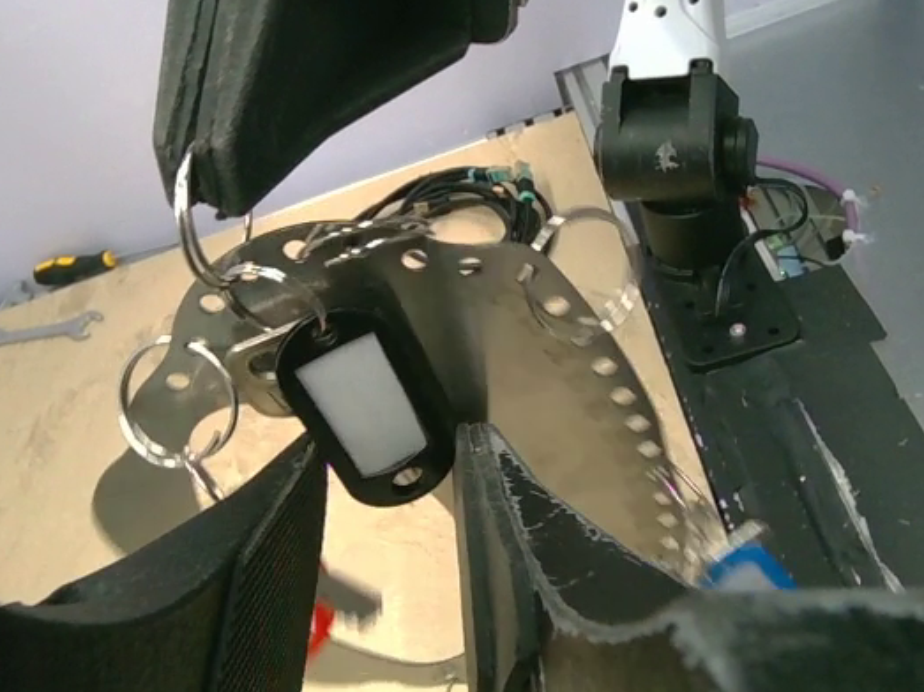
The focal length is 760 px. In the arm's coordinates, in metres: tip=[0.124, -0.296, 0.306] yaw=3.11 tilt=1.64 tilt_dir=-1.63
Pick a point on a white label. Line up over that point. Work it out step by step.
White label: pixel (361, 403)
Going straight down, the gripper lands at: (400, 438)
Gap right in the image ≈ 0.001 m
Gap up in the image ≈ -0.005 m (measured in the arm's xy plane; from this camera angle, the point appears above the landing spot)
Image right, in the arm's axes = (cos(yaw), sin(yaw)) = (cos(3.11), sin(3.11)) = (-1.000, 0.032)
Image up, in the arm's axes = (-sin(yaw), cos(yaw)) = (-0.032, -1.000)
Move = gap right × image right + gap up × image up = 0.001 × (-1.000, 0.032) + (-0.005) × (-0.032, -1.000) = (-0.001, 0.005) m
Goal = tip + move = (0.124, -0.296) + (-0.001, 0.005) = (0.123, -0.291) m
Distance to move = √((-0.001)² + 0.005²) = 0.005 m
Lined up before the move (within 0.02 m)? 0.005 < 0.02, so yes
